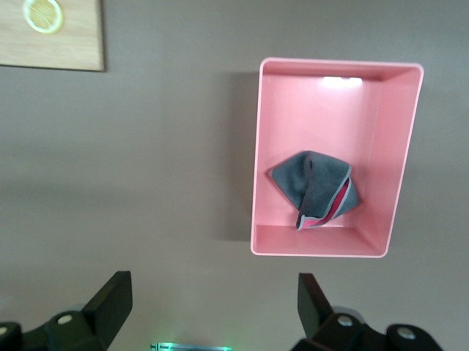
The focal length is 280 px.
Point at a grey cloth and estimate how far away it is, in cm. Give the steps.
Location: (311, 178)
Edge pixels: (301, 152), (334, 217)
Size in the image = sqrt((334 - 301)^2 + (217 - 152)^2) = 73 px
Actual size: about 14.4 cm
Depth = focal length * actual size / size in the image = 280 * 14.4 / 73 = 55.2 cm
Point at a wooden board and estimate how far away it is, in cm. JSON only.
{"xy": [74, 47], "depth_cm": 48.1}
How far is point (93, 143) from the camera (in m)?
0.540
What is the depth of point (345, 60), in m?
0.503
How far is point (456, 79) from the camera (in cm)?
51.2
